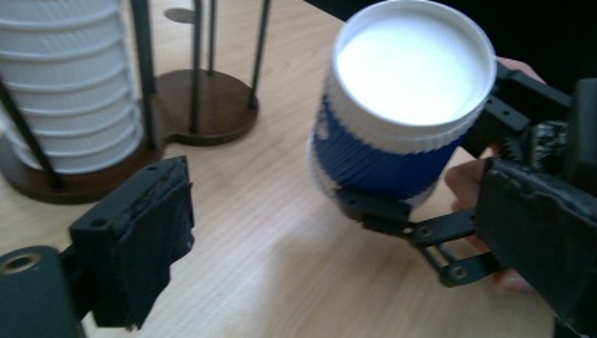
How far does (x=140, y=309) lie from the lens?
7.3cm

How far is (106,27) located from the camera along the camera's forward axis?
17.3cm

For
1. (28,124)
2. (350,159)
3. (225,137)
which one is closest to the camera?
(350,159)

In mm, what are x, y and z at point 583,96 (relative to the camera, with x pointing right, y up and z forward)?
(109, 28, 121)

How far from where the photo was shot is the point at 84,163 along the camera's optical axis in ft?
0.692

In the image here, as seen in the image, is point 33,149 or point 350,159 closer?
point 350,159

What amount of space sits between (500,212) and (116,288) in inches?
3.66

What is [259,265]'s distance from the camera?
0.691 feet

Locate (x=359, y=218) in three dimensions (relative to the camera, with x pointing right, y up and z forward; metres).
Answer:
(0.031, -0.025, 0.164)

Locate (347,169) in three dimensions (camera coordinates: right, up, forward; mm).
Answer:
(24, 0, 152)

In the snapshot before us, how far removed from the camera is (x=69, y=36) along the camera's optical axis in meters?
0.159

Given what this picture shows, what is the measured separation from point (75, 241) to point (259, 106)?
10.29 inches

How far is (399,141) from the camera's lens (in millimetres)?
125

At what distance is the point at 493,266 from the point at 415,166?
6.0 cm

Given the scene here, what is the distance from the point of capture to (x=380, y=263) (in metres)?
0.231

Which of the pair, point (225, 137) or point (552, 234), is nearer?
point (552, 234)

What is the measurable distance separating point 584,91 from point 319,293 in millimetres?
169

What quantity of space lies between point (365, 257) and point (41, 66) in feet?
0.736

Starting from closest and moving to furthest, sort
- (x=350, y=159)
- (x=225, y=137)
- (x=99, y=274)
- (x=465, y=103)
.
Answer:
(x=99, y=274) → (x=465, y=103) → (x=350, y=159) → (x=225, y=137)

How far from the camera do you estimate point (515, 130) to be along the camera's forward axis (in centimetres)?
15.6

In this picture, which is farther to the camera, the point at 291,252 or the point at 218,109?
the point at 218,109

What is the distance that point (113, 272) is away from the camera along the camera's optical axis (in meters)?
0.065

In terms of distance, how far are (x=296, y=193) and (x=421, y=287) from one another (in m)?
0.115
